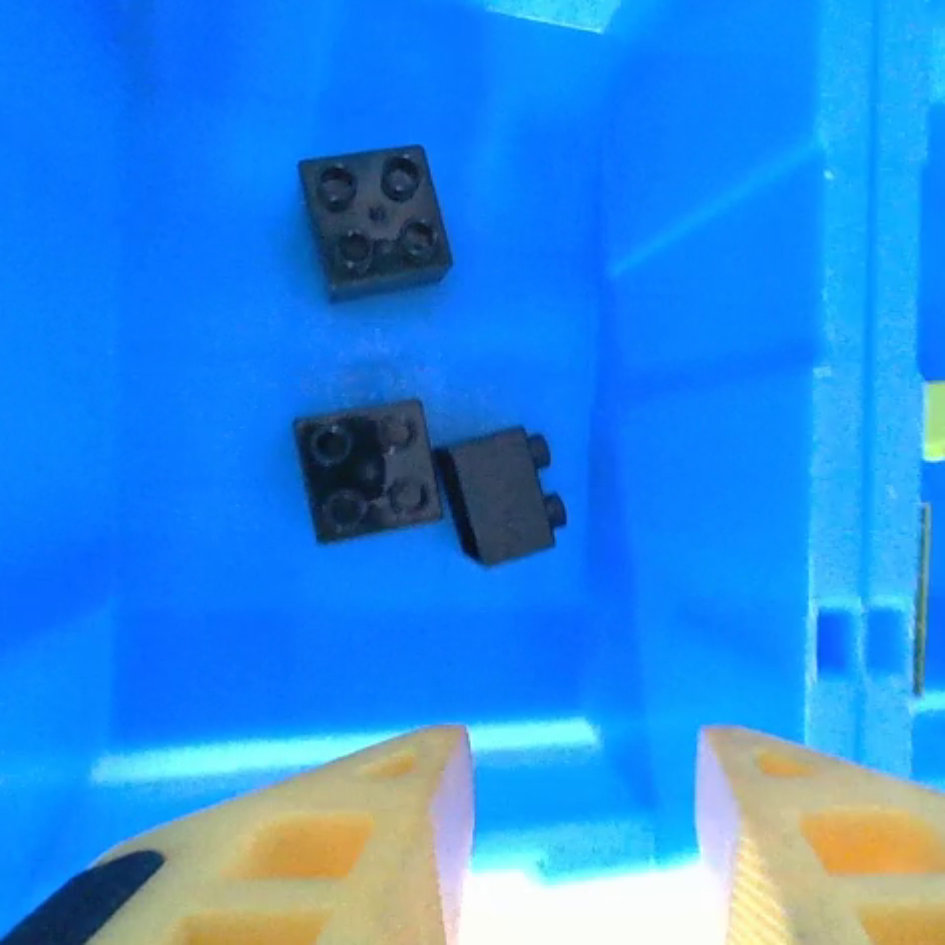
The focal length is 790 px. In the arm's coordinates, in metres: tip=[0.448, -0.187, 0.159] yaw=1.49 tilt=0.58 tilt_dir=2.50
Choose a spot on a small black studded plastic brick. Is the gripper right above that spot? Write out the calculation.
Small black studded plastic brick: at (373, 199)
Going straight down, the gripper lands at: (421, 613)
Gap right in the image ≈ -0.016 m
Gap up in the image ≈ 0.106 m
Image right, in the arm's axes = (cos(yaw), sin(yaw)) = (cos(1.49), sin(1.49)) = (0.081, 0.997)
Image up, in the arm's axes = (-sin(yaw), cos(yaw)) = (-0.997, 0.081)
Move = gap right × image right + gap up × image up = -0.016 × (0.081, 0.997) + 0.106 × (-0.997, 0.081) = (-0.107, -0.007) m
New position = tip + move = (0.448, -0.187) + (-0.107, -0.007) = (0.341, -0.194) m
Distance to move = √((-0.107)² + (-0.007)²) = 0.107 m
Lined up (within 0.02 m)? 0.107 ≥ 0.02, so no
